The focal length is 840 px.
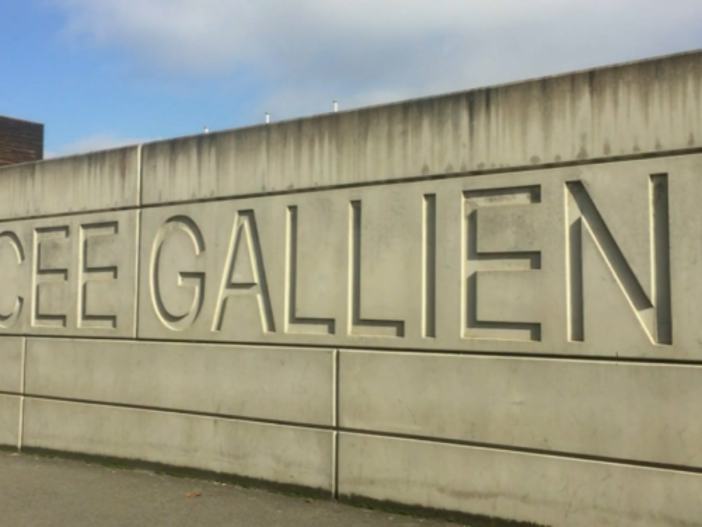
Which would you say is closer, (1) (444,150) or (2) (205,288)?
(1) (444,150)

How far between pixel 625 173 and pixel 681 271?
28.8 inches

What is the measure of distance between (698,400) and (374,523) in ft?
7.87

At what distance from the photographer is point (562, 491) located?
5.63 m

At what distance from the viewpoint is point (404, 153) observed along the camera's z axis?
656 cm

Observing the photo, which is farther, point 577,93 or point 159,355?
point 159,355

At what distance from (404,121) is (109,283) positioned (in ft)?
12.2

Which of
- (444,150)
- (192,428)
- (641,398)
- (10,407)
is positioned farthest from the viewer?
(10,407)

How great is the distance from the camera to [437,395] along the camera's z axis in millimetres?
6215

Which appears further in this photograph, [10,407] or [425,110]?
[10,407]

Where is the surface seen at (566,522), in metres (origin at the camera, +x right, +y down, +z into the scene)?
(1.42, 1.71, 5.61)

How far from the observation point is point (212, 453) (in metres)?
7.57

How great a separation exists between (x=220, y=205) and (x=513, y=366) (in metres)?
3.22

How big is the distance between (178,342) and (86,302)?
1.48 metres

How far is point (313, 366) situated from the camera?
22.7ft

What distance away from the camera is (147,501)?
22.8 ft

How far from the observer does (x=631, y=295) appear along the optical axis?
548 centimetres

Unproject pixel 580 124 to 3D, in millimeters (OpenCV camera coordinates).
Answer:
(1554, -943, 5750)

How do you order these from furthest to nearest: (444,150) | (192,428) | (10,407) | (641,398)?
1. (10,407)
2. (192,428)
3. (444,150)
4. (641,398)

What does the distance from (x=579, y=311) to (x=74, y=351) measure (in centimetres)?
545

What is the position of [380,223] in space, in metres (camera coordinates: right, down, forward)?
(0.23, -0.31, 6.63)

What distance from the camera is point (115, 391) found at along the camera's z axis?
8.39 m

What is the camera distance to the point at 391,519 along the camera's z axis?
246 inches
